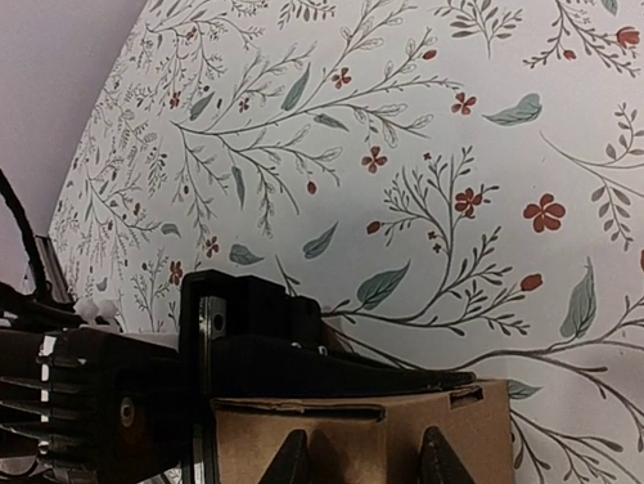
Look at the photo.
Q: quick check: the point at (356, 7) or the point at (465, 259) closer to cam?
A: point at (465, 259)
Q: Let me know the depth of the point at (194, 171). (in m)
A: 0.327
Q: How far is the point at (130, 255) from where the picture was taken, in m?
A: 0.371
